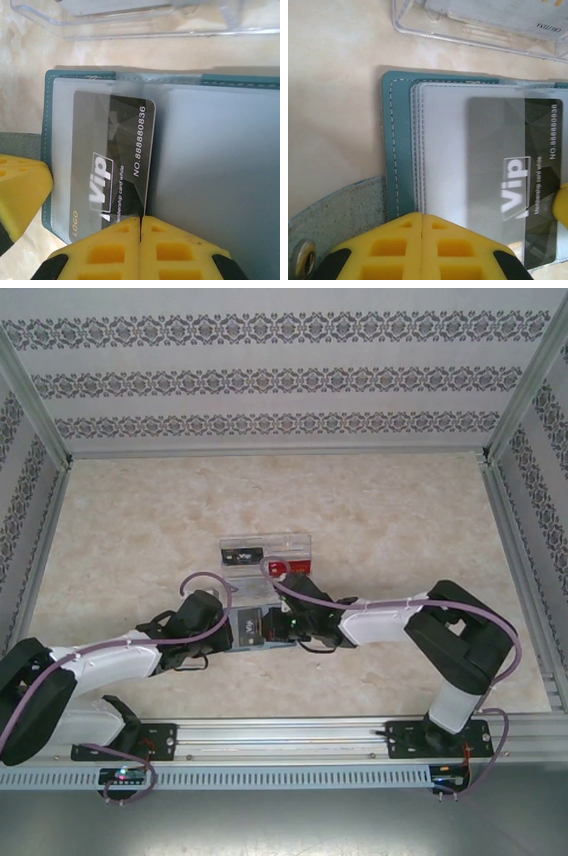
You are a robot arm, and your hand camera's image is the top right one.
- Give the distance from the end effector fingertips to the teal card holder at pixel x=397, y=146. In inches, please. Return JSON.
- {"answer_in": 1.4}
